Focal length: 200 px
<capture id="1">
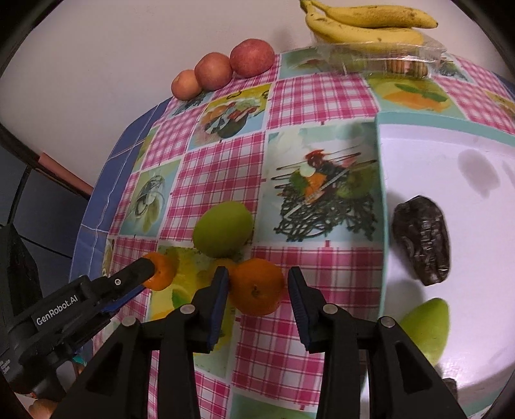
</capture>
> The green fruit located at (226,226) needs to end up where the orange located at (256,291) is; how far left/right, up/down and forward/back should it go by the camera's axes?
right 2.2 centimetres; down 3.8 centimetres; back 2.9 centimetres
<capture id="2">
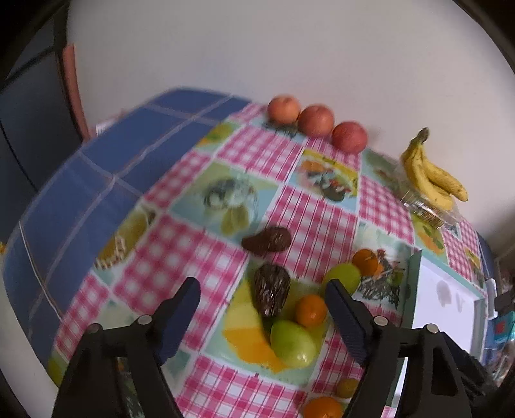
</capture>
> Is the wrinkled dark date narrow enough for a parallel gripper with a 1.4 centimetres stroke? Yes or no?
no
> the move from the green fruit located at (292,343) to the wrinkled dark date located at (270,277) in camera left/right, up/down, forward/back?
left 1.8 centimetres; up 5.3 centimetres; forward 3.3 centimetres
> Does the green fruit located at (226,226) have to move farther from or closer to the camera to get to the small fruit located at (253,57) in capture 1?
farther
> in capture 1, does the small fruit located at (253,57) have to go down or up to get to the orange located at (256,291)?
down
